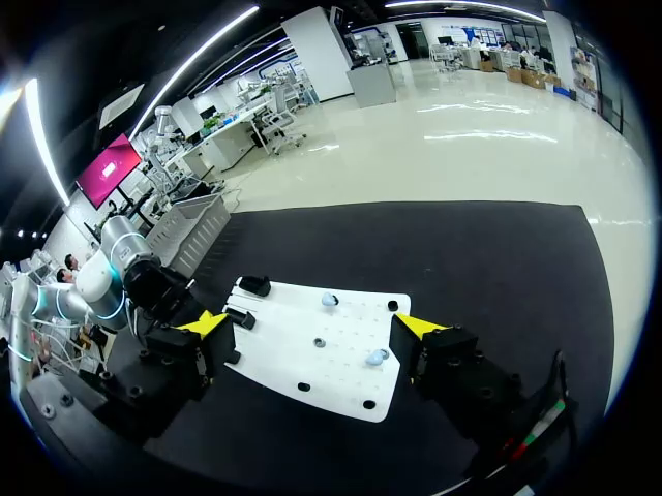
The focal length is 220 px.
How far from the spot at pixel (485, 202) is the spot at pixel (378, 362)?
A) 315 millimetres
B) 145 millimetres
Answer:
A
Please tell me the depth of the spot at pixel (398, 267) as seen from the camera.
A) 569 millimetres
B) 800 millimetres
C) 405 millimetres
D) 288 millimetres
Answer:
D
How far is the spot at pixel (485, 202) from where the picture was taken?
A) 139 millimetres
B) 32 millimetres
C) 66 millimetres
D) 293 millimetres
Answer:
D
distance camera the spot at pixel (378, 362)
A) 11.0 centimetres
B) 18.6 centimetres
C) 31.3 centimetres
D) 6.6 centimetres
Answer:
B
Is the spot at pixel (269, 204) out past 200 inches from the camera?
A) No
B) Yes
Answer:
A
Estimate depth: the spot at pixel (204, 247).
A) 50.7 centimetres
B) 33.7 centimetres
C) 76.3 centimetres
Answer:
A
